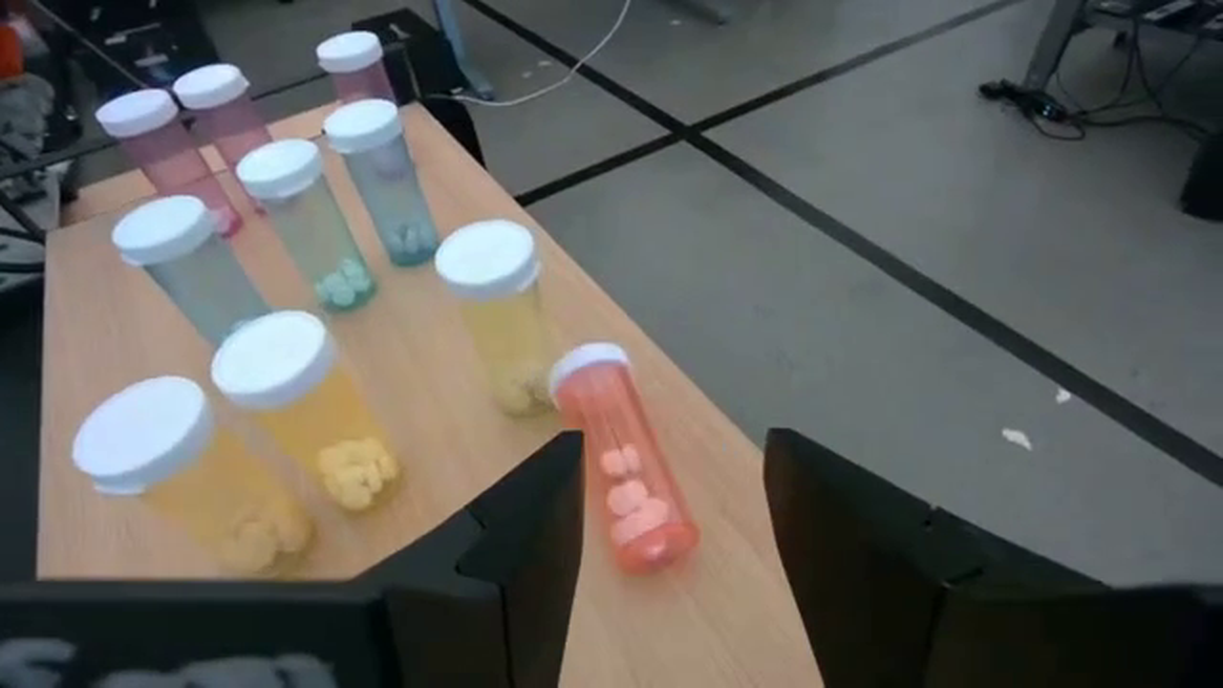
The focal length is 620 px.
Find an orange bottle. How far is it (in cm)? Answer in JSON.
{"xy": [652, 528], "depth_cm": 16.4}
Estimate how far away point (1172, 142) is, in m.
1.916
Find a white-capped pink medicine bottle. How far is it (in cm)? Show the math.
Pixel: (214, 86)
Edge pixels: (196, 129), (249, 98)
Size in the image = sqrt((249 - 196)^2 + (129 - 98)^2) = 61 px
Actual size: about 2.5 cm
Distance from the camera = focal length * actual size / size in the image = 620 * 2.5 / 61 = 25.4 cm
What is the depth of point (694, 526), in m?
0.172
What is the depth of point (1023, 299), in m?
1.539
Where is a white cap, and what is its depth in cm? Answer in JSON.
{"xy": [146, 430], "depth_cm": 13.3}
